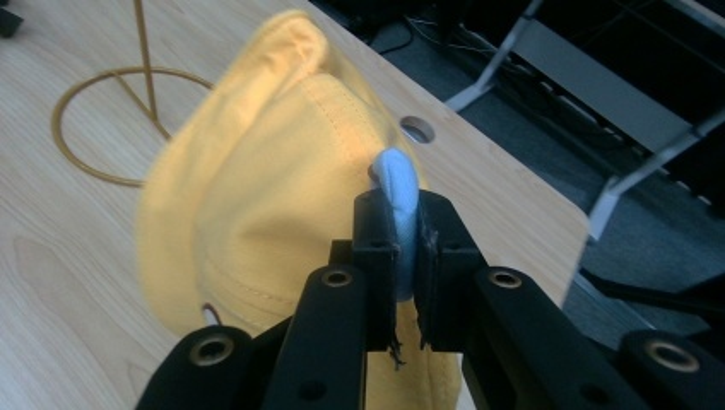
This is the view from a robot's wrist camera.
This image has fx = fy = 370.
How far into the scene is the spot at (676,99), counting from the camera? A rough figure will do. Answer in a sentence.
The photo places the spot at (676,99) at a depth of 1.3 m.

Give me the depth of the spot at (529,74). A rough figure will do. Answer in a sentence.
The depth of the spot at (529,74) is 1.9 m.

How far is the spot at (556,113) from me, looking through this camera? A rough figure will do. Answer in a sentence.
The camera is separated from the spot at (556,113) by 1.8 m.

Looking at this photo, is the spot at (611,236) or the spot at (82,200) farther from where the picture was taken? Answer in a sentence.
Of the spot at (611,236) and the spot at (82,200), the camera is farther from the spot at (611,236).

Give me the range from the camera to the spot at (696,202). A rough figure will do. Answer in a sentence.
Relative to the camera, the spot at (696,202) sits at a depth of 1.8 m.

